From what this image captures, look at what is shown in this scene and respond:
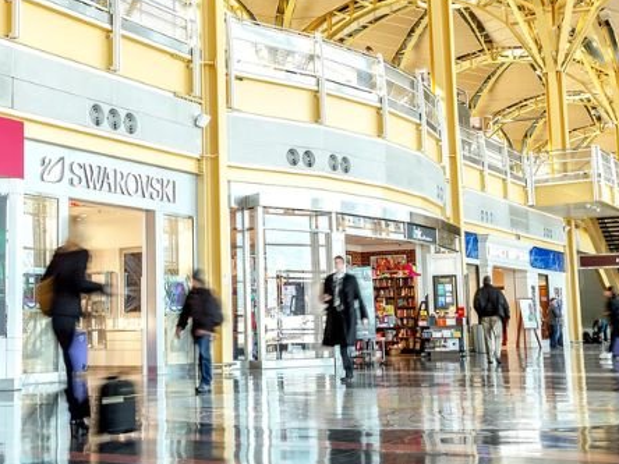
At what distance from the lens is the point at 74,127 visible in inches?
514

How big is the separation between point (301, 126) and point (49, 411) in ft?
30.9

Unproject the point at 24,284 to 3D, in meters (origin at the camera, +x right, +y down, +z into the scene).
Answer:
(-3.84, 0.71, 12.32)

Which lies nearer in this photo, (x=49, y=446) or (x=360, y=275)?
(x=49, y=446)

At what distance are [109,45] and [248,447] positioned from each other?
955 cm

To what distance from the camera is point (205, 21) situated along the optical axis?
15.7m

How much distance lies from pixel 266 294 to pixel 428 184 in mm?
6046

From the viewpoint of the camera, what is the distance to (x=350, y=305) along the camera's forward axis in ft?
41.2

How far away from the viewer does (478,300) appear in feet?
54.7

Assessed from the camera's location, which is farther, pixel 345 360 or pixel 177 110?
pixel 177 110

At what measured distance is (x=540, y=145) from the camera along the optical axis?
6036cm

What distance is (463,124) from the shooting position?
91.0 feet

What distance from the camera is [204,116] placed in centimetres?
1536

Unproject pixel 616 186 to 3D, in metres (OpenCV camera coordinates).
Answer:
(9.35, -1.40, 28.46)

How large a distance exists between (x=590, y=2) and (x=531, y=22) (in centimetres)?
227

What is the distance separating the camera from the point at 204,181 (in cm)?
1561

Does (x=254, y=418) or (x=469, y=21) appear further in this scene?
(x=469, y=21)

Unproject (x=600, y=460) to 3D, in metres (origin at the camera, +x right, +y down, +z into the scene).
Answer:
(1.52, 1.20, 4.91)

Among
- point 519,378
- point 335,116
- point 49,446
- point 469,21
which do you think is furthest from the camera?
point 469,21

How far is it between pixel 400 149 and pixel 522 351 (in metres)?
7.50

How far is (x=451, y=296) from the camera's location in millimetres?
20946

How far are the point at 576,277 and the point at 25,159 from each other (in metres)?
24.9

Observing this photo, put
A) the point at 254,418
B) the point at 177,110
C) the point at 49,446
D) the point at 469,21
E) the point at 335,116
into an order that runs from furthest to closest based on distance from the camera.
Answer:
the point at 469,21
the point at 335,116
the point at 177,110
the point at 254,418
the point at 49,446
